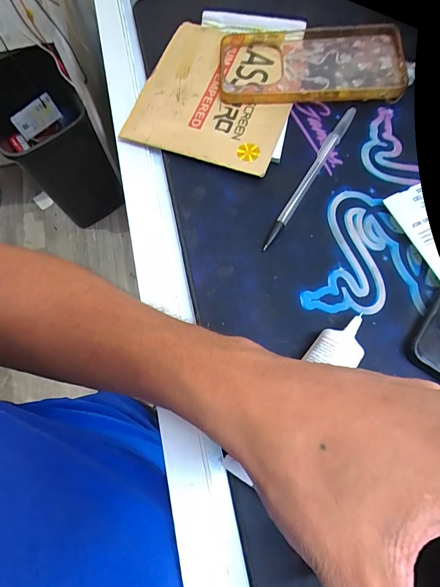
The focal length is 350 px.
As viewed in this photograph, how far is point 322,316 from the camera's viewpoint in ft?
0.872

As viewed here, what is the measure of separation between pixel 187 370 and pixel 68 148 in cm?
110.8

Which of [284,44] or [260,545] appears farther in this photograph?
[284,44]

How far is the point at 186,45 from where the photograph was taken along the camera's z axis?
1.135 feet

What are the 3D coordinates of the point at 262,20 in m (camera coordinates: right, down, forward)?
(0.042, -0.267, 0.347)

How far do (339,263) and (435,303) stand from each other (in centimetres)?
7.3

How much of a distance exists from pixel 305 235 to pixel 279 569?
227 mm

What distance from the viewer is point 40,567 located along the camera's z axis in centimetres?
13.3

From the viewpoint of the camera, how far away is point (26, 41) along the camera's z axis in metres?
0.818

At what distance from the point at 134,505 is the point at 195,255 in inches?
6.84

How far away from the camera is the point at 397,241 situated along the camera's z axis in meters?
0.284

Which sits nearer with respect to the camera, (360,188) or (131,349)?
(131,349)

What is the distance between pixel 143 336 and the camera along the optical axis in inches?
7.47

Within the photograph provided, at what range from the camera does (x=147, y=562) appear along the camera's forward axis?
0.631ft

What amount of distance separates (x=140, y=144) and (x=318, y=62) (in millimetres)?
186

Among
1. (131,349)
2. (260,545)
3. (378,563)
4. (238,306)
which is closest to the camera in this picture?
(378,563)

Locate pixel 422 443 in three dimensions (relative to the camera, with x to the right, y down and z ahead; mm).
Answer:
(71, 52, 124)

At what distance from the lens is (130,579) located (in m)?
0.176

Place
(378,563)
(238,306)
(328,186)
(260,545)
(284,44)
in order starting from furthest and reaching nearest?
1. (284,44)
2. (328,186)
3. (238,306)
4. (260,545)
5. (378,563)

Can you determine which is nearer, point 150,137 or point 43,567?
point 43,567

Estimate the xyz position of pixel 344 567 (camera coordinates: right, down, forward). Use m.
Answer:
(0.042, 0.092, 0.120)

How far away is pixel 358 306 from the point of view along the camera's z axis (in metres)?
0.266

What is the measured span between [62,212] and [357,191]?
136.9 cm
